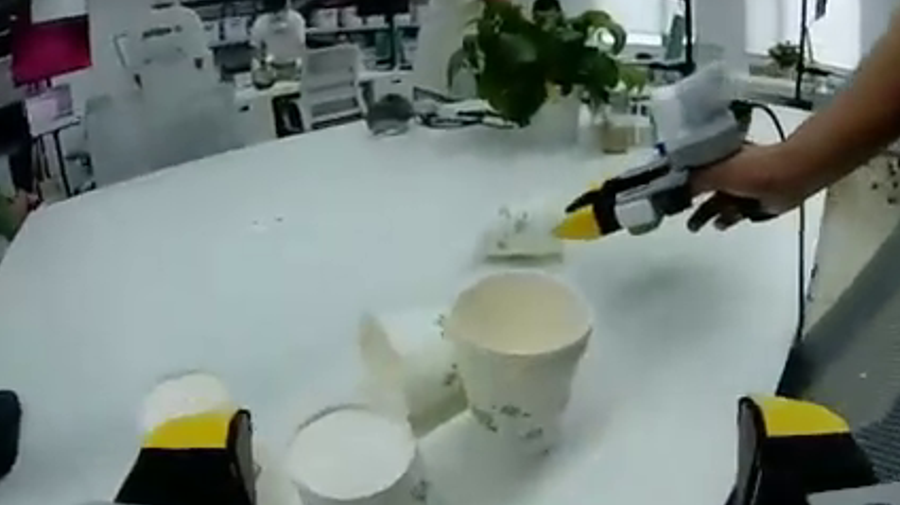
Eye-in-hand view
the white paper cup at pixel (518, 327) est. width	6.3 cm.
